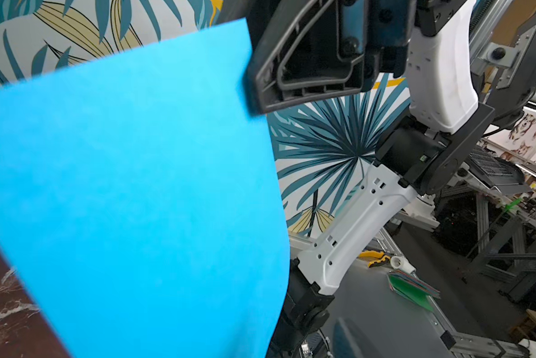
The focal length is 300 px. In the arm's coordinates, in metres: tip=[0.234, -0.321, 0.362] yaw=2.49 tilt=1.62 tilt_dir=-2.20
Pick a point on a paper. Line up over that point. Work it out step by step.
Paper: at (121, 218)
Where the gripper would land: below the image
Error right in the image ≈ -0.042 m
Error up in the image ≈ -0.021 m, after correcting for the viewing angle (in raw pixels, the point is above the landing spot)
Image right, in the arm's axes = (cos(yaw), sin(yaw)) = (cos(2.49), sin(2.49)) = (-0.795, 0.606)
Image up, in the arm's axes = (-sin(yaw), cos(yaw)) = (-0.606, -0.795)
Move = error right × image right + error up × image up = -0.042 × (-0.795, 0.606) + (-0.021) × (-0.606, -0.795) = (0.046, -0.009) m
New position = tip + move = (0.234, -0.321) + (0.046, -0.009) = (0.280, -0.330) m
Distance to move = √(0.046² + (-0.009)²) = 0.047 m
Lined up to begin with (within 0.02 m)? 0.047 ≥ 0.02, so no
